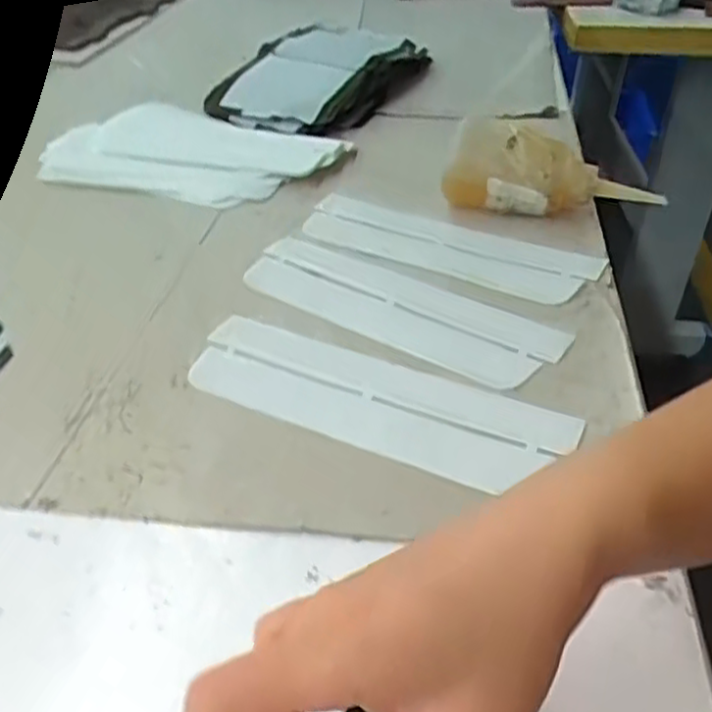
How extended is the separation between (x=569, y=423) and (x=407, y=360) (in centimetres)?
10.2

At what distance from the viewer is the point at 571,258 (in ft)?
1.703

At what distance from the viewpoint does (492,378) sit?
42.8 cm

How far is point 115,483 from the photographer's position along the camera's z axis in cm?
36.7

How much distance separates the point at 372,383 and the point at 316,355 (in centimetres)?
4.4

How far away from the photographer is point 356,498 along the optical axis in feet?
1.166

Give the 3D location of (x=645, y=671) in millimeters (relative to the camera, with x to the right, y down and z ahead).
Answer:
(113, 123, 281)

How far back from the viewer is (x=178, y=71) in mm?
734

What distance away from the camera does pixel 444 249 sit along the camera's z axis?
537mm

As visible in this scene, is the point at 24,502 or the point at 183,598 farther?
the point at 24,502

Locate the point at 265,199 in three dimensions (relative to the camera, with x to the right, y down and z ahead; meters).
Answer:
(-0.075, -0.130, 0.597)

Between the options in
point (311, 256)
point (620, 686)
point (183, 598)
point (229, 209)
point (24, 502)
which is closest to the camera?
point (620, 686)

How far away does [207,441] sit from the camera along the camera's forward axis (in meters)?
0.388

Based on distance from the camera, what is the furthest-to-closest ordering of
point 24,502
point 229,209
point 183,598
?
point 229,209 > point 24,502 > point 183,598

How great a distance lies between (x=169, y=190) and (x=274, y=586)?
1.322ft

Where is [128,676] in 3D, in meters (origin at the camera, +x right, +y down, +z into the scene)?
(-0.091, 0.128, 0.287)

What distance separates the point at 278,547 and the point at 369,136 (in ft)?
1.569

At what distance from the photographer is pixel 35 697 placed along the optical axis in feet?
0.931

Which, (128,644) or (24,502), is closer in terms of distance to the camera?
(128,644)

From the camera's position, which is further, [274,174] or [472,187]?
[274,174]

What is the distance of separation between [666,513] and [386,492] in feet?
0.515

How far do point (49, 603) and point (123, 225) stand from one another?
0.329 metres

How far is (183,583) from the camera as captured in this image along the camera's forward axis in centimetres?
32.0
